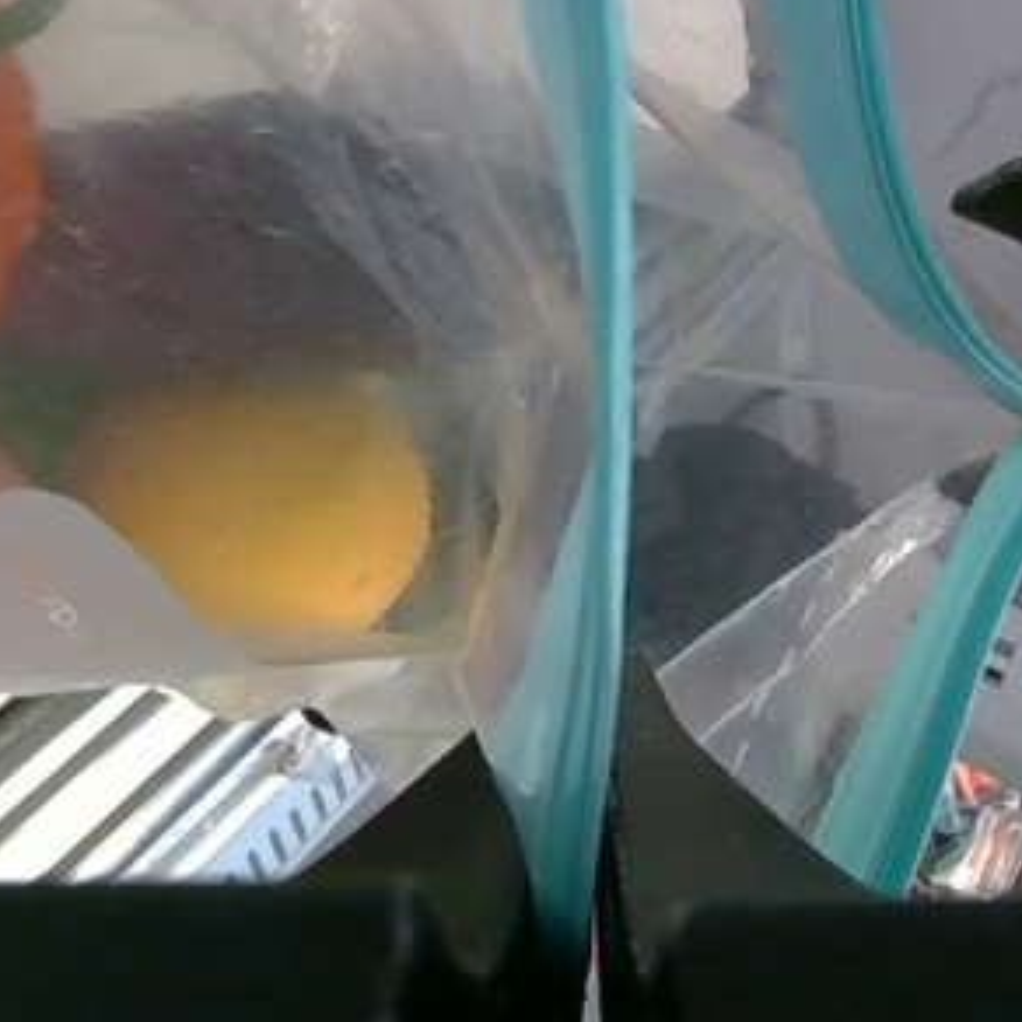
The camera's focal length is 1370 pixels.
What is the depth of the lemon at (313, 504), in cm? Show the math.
True size ~ 4.3 cm
Edge pixels: (100, 513), (433, 500)
Size in the image = sqrt((433 - 100)**2 + (513 - 500)**2) = 333 px
Distance = focal length * true size / size in the image = 1370 * 4.3 / 333 = 17.7 cm
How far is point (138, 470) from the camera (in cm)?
17.8
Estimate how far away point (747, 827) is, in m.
0.09
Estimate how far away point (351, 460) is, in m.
0.18
